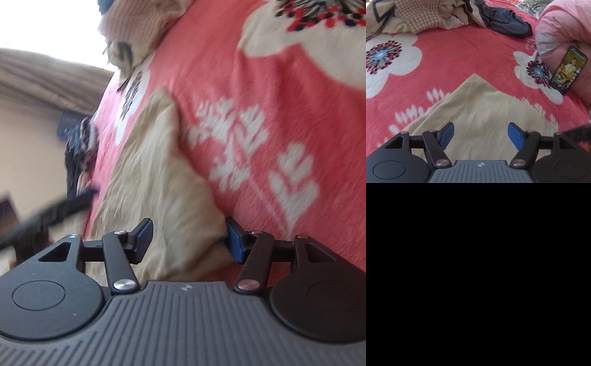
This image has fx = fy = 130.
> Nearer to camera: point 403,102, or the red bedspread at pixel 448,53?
point 403,102
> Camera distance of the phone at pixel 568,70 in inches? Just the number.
13.5
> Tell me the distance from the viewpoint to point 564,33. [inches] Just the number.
12.2
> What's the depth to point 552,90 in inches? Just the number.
14.6
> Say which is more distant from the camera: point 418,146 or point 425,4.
point 425,4
